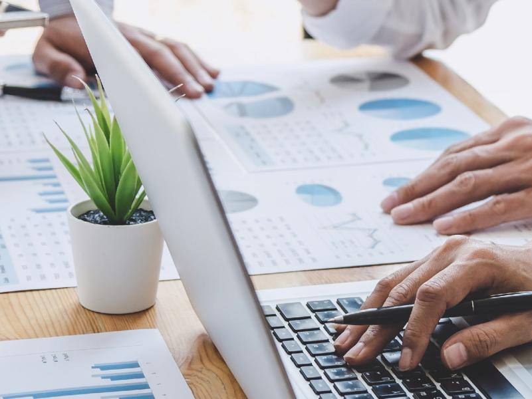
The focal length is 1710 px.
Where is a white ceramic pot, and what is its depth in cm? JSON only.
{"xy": [115, 263], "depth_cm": 102.1}
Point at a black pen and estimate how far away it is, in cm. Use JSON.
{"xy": [459, 308], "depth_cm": 100.0}
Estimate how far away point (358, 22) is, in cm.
156.1
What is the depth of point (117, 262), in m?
1.021
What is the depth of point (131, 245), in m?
1.018
